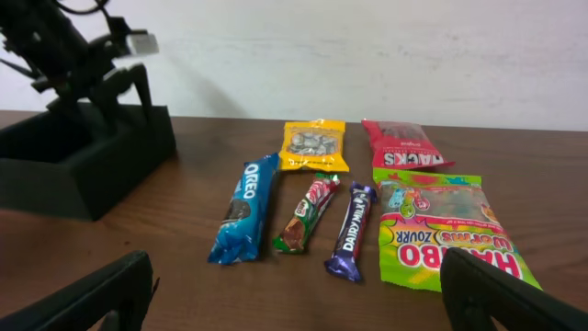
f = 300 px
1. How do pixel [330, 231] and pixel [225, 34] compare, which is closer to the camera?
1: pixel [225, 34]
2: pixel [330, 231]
2
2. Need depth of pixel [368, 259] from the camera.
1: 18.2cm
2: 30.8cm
2
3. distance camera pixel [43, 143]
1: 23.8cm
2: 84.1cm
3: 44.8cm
3
